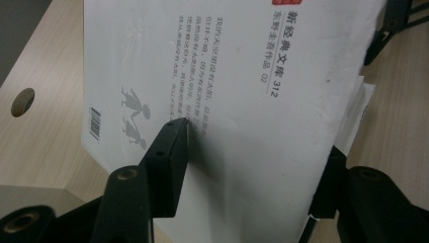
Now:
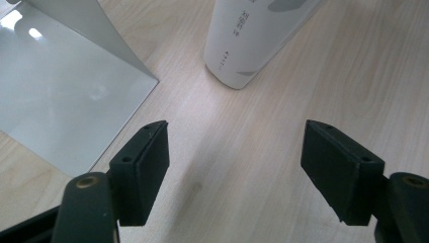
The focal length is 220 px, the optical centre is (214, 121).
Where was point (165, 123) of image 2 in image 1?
on the gripper
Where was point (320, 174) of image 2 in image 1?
on the gripper
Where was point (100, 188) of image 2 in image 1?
on the gripper
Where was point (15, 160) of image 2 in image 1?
out of view
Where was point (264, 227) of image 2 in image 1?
out of view
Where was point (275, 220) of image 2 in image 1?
out of view
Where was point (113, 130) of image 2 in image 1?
out of view
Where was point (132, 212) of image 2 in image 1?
on the gripper
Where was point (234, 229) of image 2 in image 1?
out of view
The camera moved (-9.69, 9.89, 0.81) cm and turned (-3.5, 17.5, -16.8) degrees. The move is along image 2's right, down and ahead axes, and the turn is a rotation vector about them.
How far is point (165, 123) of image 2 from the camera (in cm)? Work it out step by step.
Match in image 1: it moves with the camera, so can't triangulate
Depth: about 9.7 cm
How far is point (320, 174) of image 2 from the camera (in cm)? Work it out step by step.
Match in image 1: it moves with the camera, so can't triangulate
Depth: about 8.7 cm
